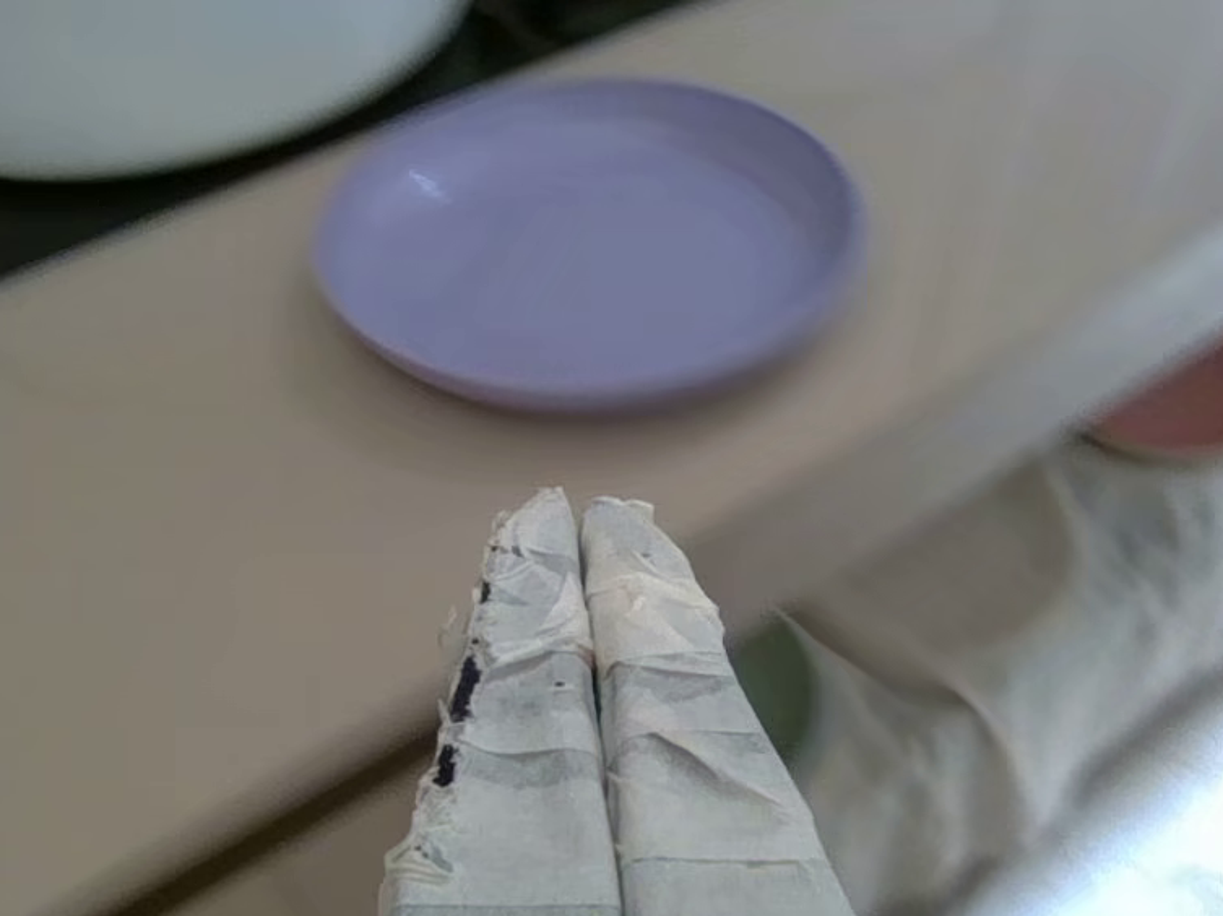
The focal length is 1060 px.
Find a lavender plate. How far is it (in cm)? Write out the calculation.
Pixel: (592, 237)
Opposite edges: (315, 245), (861, 245)
Apparent span = 861 - 315 = 546 px
Physical span ≈ 19.7 cm
Distance from the camera = focal length * physical span / apparent span = 1060 * 19.7 / 546 = 38.2 cm
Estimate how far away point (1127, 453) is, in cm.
85.4
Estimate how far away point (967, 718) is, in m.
0.79
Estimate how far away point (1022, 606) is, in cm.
81.8
